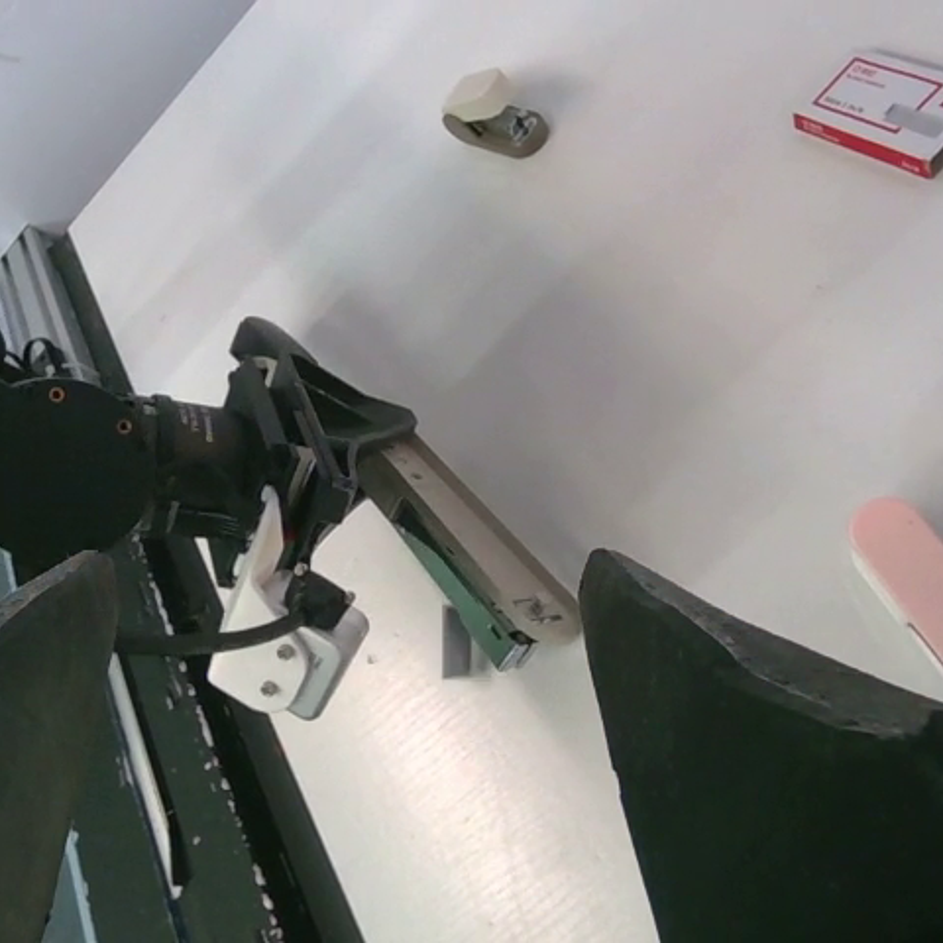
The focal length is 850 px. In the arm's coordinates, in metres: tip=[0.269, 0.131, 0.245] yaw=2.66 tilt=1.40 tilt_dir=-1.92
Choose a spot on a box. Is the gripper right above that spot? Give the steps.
Box: at (896, 109)
Going straight down, the gripper lands at: (734, 735)
Gap right in the image ~ 0.120 m
Gap up in the image ~ 0.244 m
Image right, in the arm's axes = (cos(yaw), sin(yaw)) = (cos(2.66), sin(2.66)) = (-0.886, 0.463)
Image up, in the arm's axes = (-sin(yaw), cos(yaw)) = (-0.463, -0.886)
Move = gap right * image right + gap up * image up = 0.120 * (-0.886, 0.463) + 0.244 * (-0.463, -0.886) = (-0.219, -0.161) m
New position = tip + move = (0.269, 0.131) + (-0.219, -0.161) = (0.050, -0.030) m
Distance to move = sqrt((-0.219)**2 + (-0.161)**2) = 0.272 m
Lined up (within 0.02 m)? 0.272 >= 0.02, so no
